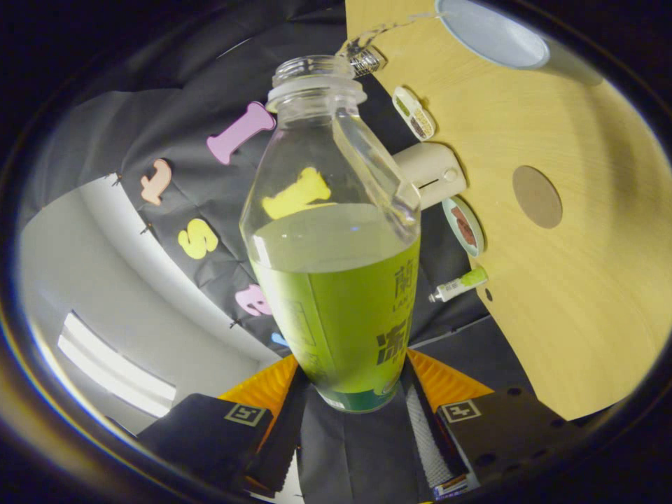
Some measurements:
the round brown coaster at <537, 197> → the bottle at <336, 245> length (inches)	13.5
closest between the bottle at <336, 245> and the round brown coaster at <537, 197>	bottle
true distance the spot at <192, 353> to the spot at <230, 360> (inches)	14.2
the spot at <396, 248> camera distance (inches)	2.6
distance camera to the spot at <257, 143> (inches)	27.4
